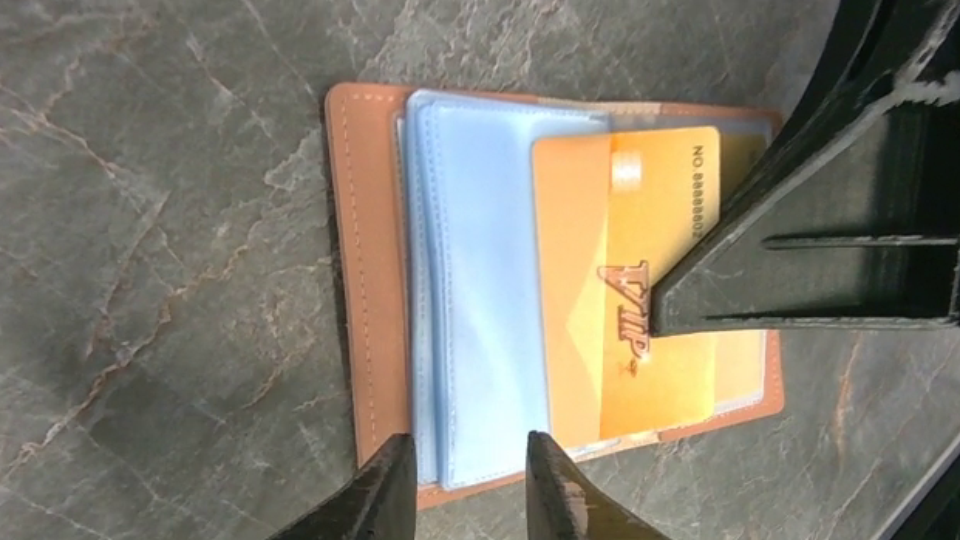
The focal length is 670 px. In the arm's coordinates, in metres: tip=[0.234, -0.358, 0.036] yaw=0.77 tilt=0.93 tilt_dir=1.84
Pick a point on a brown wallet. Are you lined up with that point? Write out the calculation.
Brown wallet: pixel (364, 107)
Where the gripper would land, going straight down: (423, 434)
Gap right in the picture ≈ -0.013 m
Gap up in the picture ≈ 0.077 m
Picture right, in the arm's axes = (cos(yaw), sin(yaw)) = (cos(0.77), sin(0.77)) = (0.718, 0.696)
Picture up, in the arm's axes = (-sin(yaw), cos(yaw)) = (-0.696, 0.718)
Move = gap right × picture right + gap up × picture up = -0.013 × (0.718, 0.696) + 0.077 × (-0.696, 0.718) = (-0.063, 0.046) m
Goal = tip + move = (0.234, -0.358) + (-0.063, 0.046) = (0.171, -0.312) m
Length of the move = √((-0.063)² + 0.046²) = 0.078 m
Lined up (within 0.02 m)? 0.078 ≥ 0.02, so no
